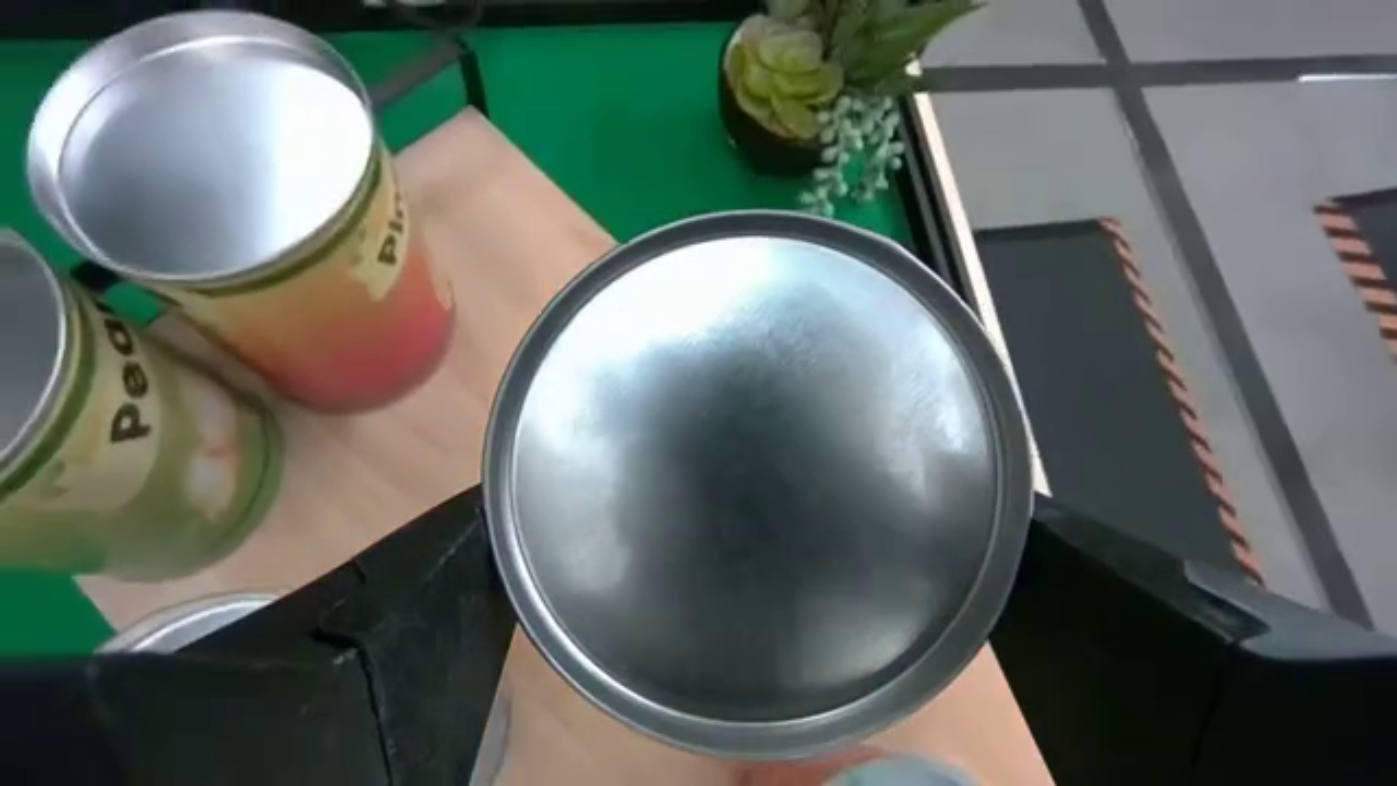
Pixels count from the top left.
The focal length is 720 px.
Operator: If the image is cropped to the columns between its right edge and the yellow-and-red can at pixel x=219, y=197's center, is the silver-topped can at pixel x=751, y=472's center inside the crop?
Robot: Yes
Operator: Which is horizontally closer to the image's left edge, the silver-topped can at pixel x=751, y=472 or the yellow-and-red can at pixel x=219, y=197?
Robot: The yellow-and-red can
Operator: Does `assert z(the yellow-and-red can at pixel x=219, y=197) >= z(the silver-topped can at pixel x=751, y=472)` pass, with z the distance along the camera's optical axis?
Robot: Yes
Operator: If the yellow-and-red can at pixel x=219, y=197 is ranked as less distant from the camera than the silver-topped can at pixel x=751, y=472, is that ranking wrong or correct?
Robot: Wrong
